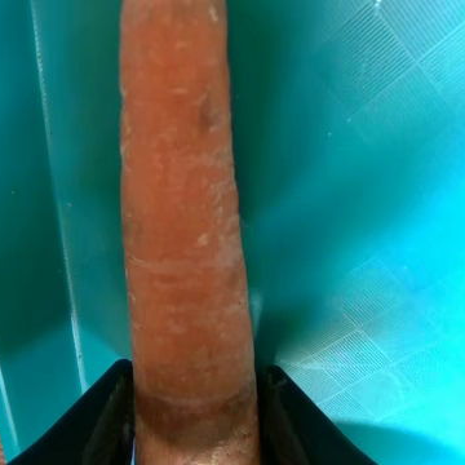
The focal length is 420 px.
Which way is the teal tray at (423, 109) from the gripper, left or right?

right

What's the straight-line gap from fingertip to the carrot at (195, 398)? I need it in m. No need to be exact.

0.02 metres

